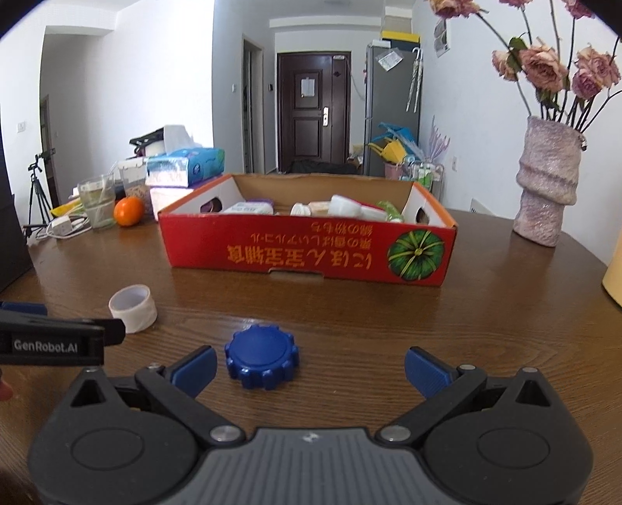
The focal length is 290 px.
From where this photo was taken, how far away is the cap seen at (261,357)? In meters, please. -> approx. 0.186 meters
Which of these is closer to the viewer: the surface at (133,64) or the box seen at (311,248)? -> the box seen at (311,248)
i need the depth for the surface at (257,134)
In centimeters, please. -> approx. 356.1 centimeters
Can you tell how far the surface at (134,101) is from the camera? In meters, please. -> approx. 2.161 meters
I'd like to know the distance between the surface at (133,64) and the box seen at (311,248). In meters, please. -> approx. 3.330 meters
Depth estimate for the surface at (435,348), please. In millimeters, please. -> approx. 214 millimeters
